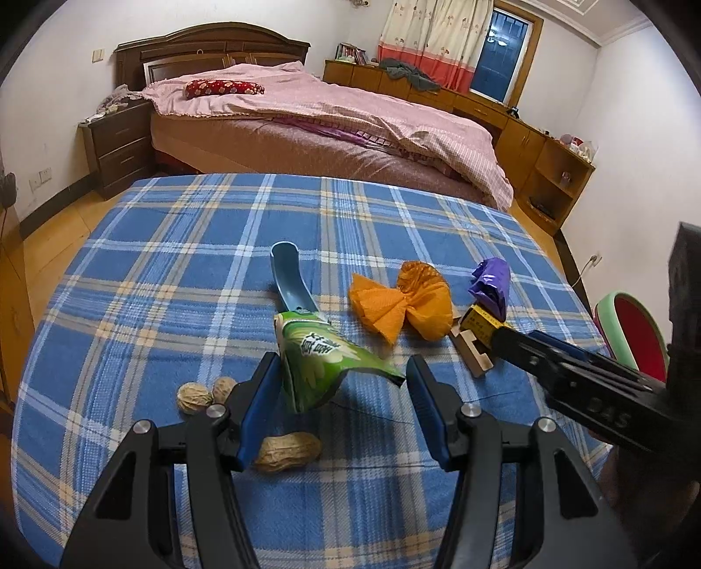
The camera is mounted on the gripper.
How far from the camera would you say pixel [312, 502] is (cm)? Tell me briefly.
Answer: The distance between the lens and pixel [312, 502] is 9.5 cm.
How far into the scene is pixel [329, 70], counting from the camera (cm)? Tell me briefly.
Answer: Pixel [329, 70] lies at roughly 259.7 cm from the camera.
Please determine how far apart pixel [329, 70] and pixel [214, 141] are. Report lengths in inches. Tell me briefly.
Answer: Going straight from pixel [329, 70] to pixel [214, 141] covers 107.1 in.
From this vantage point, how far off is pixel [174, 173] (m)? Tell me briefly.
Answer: From the lens, pixel [174, 173] is about 1.241 m away.
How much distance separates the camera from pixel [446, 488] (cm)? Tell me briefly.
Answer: Seen from the camera, pixel [446, 488] lies at a depth of 10.6 cm.
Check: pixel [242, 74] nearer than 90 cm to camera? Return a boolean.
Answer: False
